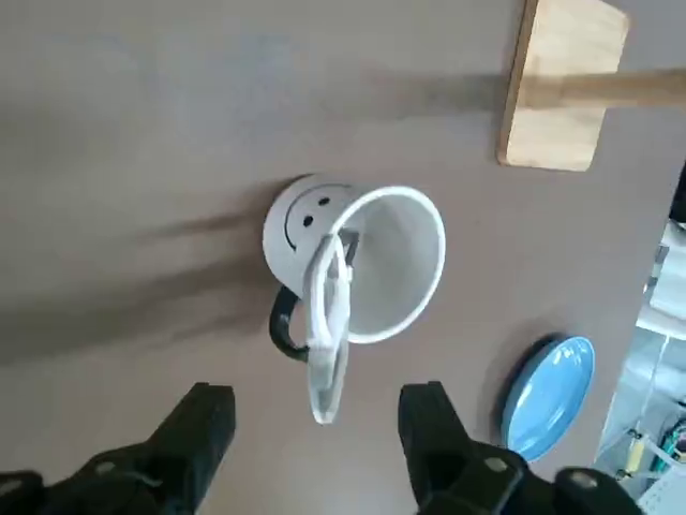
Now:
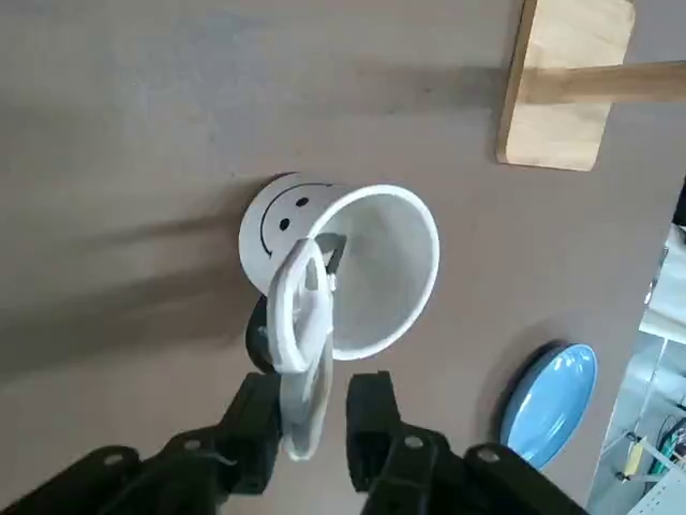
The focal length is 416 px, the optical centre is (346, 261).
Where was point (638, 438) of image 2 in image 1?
[639, 435]
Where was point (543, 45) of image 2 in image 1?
[542, 53]
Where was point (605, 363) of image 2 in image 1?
[602, 355]
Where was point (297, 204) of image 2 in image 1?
[319, 203]
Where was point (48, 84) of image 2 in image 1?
[101, 98]
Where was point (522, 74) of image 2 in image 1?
[521, 80]
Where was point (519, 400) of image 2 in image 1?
[519, 390]
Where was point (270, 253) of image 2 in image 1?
[294, 247]
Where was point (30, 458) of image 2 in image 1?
[78, 432]
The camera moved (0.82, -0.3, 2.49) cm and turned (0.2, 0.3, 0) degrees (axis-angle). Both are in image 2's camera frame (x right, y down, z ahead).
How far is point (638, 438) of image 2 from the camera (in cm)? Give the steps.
Match in image 1: (639, 435)
Lens distortion: small
Without the rotation = (639, 435) rotated by (-0.2, -0.3, 0) degrees = (636, 436)
Disparity in x = 636 - 638 = -2 px, too small to triangulate
Depth ≈ 329.7 cm
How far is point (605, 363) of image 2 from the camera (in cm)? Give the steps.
Match in image 1: (602, 355)
Lens distortion: small
Without the rotation = (602, 355) rotated by (-0.2, -0.3, 0) degrees = (599, 356)
Disparity in y = 356 - 363 = -7 px, too small to triangulate
Depth ≈ 67.0 cm
